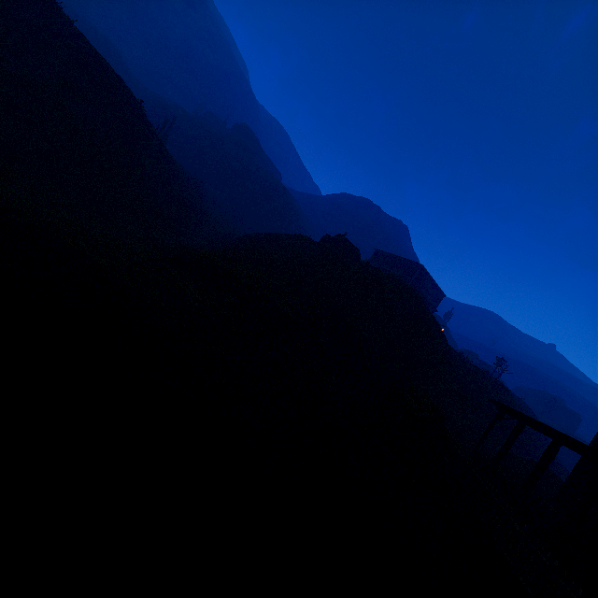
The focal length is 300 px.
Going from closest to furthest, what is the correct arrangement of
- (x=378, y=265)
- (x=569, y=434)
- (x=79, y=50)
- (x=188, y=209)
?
(x=79, y=50)
(x=188, y=209)
(x=378, y=265)
(x=569, y=434)

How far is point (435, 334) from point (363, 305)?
6.19 metres

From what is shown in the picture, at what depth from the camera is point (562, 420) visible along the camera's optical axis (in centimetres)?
5556

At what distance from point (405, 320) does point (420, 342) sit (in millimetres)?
1798

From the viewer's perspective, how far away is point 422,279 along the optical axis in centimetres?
4041

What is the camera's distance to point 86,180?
19.6 m

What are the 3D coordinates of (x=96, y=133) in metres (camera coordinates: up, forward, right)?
(11.52, 20.77, -14.05)

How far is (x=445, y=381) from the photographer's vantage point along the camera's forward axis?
71.1 feet

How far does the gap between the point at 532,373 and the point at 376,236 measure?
180 feet

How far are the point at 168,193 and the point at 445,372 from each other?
27.5 meters

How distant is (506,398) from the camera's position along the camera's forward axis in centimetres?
2856

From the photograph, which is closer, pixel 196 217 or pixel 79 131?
pixel 79 131

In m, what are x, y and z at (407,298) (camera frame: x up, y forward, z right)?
(0.04, 23.50, 8.56)

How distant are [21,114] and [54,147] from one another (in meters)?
2.14

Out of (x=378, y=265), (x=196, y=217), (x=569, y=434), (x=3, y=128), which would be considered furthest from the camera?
(x=569, y=434)

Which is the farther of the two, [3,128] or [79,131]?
[79,131]

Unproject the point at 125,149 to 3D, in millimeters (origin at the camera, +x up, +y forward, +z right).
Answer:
(11520, 22969, -13315)

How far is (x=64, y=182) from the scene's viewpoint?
1833 centimetres

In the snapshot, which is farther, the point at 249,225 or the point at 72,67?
the point at 249,225

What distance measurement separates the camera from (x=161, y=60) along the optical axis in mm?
70938

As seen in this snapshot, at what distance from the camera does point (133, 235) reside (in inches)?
773

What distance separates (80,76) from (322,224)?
60174 mm

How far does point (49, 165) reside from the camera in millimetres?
17969
